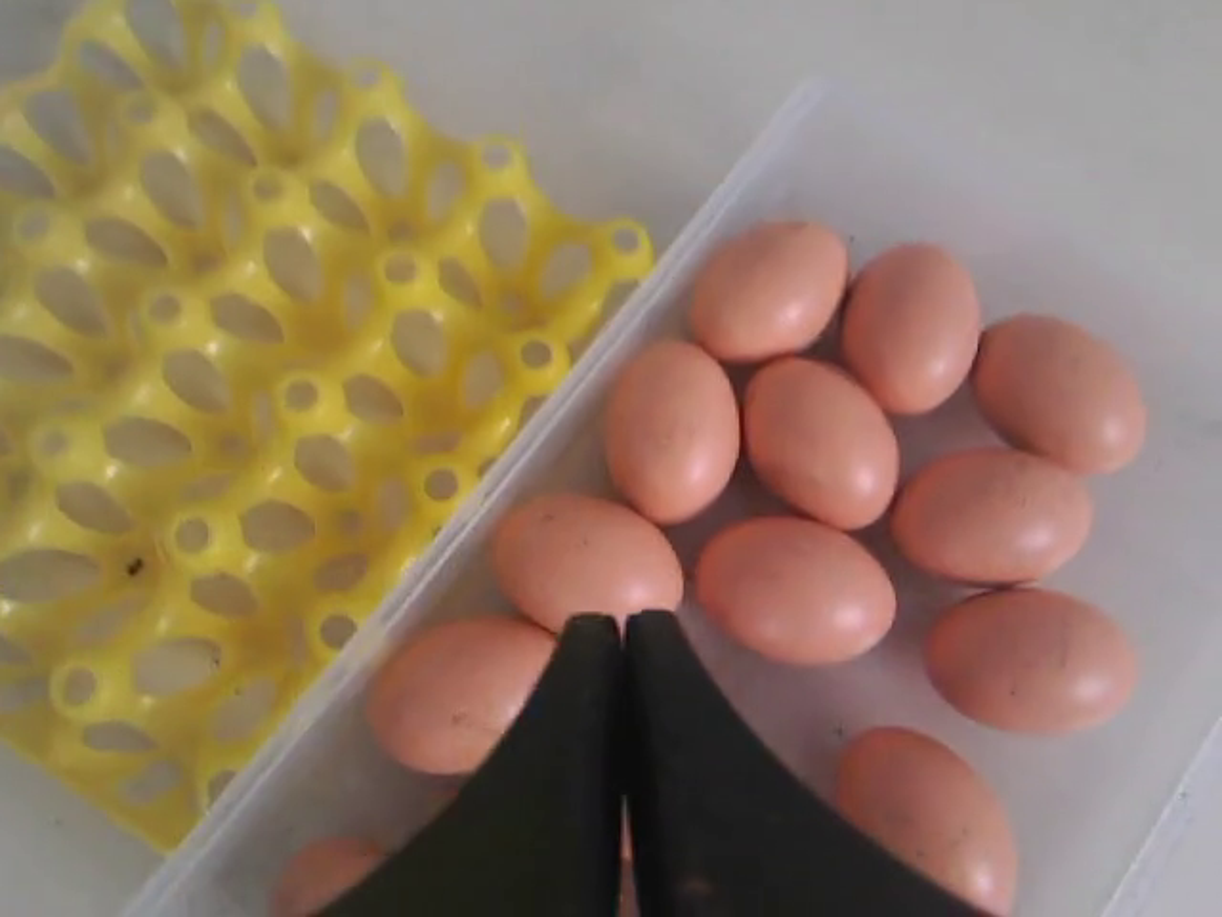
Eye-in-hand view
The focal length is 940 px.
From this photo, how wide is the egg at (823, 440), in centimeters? 5.4cm, roughly.
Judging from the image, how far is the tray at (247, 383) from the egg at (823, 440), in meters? roughly 0.174m
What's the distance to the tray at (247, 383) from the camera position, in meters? Depth: 0.289m.
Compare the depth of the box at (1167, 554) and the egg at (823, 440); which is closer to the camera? Going with the egg.
